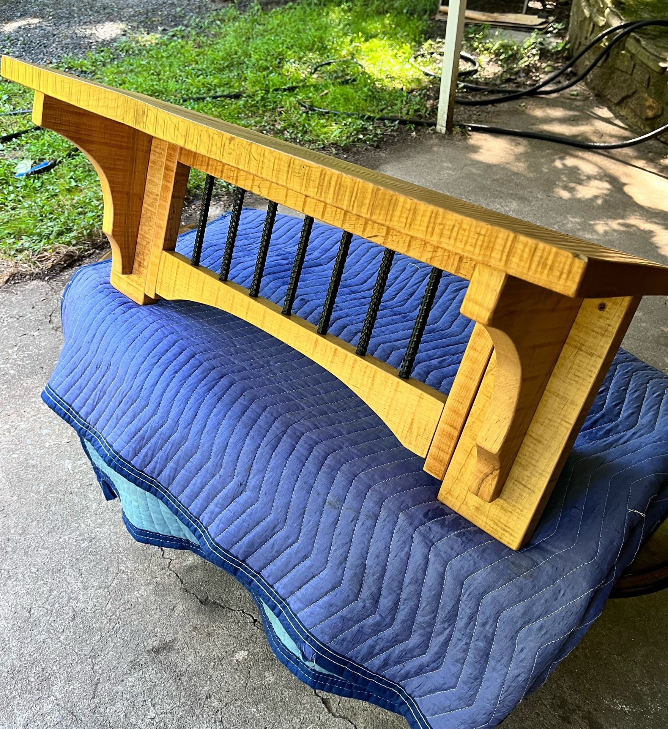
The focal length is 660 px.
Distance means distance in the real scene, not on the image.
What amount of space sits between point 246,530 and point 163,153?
30.6 inches

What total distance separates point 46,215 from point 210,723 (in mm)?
2861

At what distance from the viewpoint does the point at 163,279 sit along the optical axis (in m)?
1.42

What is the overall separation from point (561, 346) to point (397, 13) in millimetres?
7369

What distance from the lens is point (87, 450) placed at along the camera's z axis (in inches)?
62.8

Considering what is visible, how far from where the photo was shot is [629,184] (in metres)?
4.30

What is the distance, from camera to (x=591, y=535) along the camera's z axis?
1.04 metres

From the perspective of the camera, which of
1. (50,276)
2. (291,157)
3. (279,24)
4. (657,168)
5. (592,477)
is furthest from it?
(279,24)

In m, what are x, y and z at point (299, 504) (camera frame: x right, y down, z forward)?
(-0.06, 0.25, 1.16)

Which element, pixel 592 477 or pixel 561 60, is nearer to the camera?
pixel 592 477

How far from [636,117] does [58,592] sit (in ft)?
17.3

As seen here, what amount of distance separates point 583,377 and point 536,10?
7472 mm

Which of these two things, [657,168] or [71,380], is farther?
[657,168]

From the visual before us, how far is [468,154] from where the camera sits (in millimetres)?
4578

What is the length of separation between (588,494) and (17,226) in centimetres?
314

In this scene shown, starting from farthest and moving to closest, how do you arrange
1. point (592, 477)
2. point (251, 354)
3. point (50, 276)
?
1. point (50, 276)
2. point (251, 354)
3. point (592, 477)

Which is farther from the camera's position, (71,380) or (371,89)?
(371,89)

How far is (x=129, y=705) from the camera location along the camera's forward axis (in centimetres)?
140

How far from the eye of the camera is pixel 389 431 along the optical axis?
49.0 inches

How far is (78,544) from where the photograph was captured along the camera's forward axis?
1.77 metres

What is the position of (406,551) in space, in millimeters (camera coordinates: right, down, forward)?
(115, 299, 1052)

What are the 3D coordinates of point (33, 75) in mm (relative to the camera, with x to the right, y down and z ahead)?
(-601, -577, 1318)

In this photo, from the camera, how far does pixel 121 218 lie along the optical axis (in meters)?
1.43
